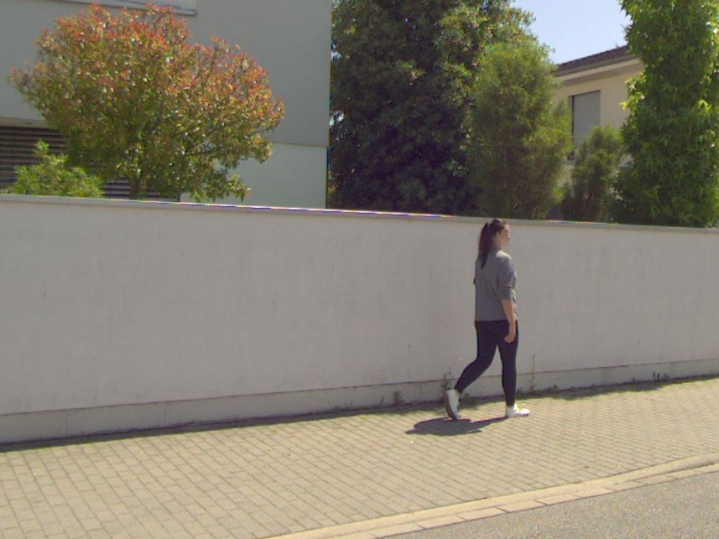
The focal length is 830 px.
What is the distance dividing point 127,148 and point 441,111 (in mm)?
5526

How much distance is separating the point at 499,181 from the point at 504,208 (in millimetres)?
328

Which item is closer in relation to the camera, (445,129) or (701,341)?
(701,341)

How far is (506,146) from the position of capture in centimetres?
877

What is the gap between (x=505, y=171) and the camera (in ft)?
29.9

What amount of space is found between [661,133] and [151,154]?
20.7 ft

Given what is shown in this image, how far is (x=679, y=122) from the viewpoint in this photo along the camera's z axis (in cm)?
1019

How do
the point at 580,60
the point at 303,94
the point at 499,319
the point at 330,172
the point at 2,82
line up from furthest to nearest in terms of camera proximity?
the point at 580,60, the point at 330,172, the point at 303,94, the point at 2,82, the point at 499,319

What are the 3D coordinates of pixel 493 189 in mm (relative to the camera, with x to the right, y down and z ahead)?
(1508, -866, 9160)

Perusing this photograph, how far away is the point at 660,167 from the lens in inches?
403

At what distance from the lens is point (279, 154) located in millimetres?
11783

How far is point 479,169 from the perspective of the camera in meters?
9.09

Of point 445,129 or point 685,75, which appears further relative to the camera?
point 445,129

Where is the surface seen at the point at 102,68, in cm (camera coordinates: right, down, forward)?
(-273, -207, 884)

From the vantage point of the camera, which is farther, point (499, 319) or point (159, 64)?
point (159, 64)

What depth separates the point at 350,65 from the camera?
12296 mm

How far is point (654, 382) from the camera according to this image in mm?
9205

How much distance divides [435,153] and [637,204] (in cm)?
330

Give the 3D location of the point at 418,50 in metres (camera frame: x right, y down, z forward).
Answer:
(0.90, -3.22, 12.45)

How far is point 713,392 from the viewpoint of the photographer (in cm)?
861

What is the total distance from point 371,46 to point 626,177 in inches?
178

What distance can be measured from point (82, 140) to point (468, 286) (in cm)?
387

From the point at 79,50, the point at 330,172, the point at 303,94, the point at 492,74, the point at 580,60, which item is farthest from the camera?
the point at 580,60
